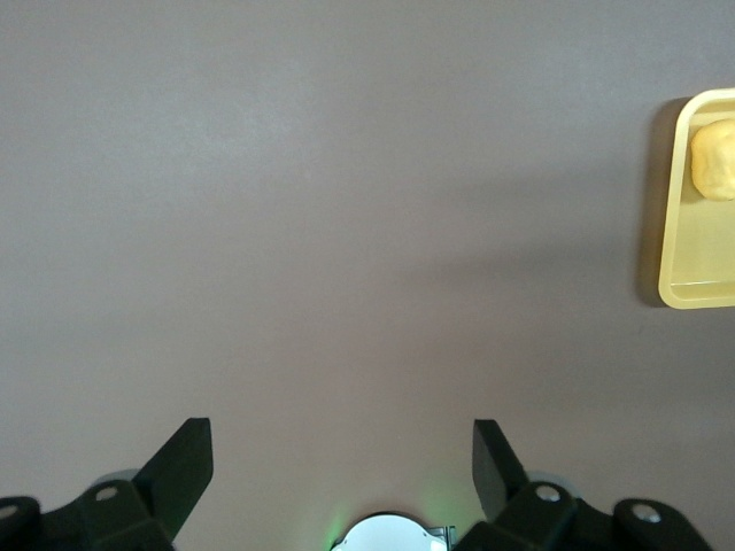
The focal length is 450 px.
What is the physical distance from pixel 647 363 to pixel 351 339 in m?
0.403

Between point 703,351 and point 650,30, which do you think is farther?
point 703,351

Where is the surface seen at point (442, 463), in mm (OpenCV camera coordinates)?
(105, 268, 650)

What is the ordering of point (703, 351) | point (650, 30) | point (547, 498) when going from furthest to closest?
point (703, 351) → point (650, 30) → point (547, 498)

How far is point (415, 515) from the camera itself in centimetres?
67.6

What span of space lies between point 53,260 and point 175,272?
166mm

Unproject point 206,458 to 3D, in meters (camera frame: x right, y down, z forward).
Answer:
(-0.055, 0.060, 0.148)

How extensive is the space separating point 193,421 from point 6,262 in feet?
2.054

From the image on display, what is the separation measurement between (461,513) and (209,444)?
0.631 m

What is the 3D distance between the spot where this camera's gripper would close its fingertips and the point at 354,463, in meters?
0.533

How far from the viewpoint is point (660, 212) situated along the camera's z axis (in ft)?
1.808

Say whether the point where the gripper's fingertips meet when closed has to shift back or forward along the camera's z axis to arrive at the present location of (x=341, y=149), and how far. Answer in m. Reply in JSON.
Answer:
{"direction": "forward", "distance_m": 0.380}

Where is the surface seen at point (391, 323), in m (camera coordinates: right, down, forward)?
(0.027, 0.057, 0.598)

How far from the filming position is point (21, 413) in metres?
0.653

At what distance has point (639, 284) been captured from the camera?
22.62 inches

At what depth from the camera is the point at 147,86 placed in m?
0.530

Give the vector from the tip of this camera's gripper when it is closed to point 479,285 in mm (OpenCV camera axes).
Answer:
(152, -56, 417)

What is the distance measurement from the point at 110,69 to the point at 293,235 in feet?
0.954

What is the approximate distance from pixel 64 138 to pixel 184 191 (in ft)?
0.521

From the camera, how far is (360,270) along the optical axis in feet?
1.908

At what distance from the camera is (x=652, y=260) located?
1.857 feet

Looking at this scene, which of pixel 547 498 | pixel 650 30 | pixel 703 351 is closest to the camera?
pixel 547 498

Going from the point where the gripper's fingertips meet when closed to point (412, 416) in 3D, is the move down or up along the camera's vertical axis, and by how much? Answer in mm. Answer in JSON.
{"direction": "down", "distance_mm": 131}

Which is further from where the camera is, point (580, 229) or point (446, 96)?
point (580, 229)

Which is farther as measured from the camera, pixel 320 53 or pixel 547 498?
pixel 320 53

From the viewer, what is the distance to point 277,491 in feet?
2.207

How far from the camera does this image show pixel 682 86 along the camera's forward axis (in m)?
0.515
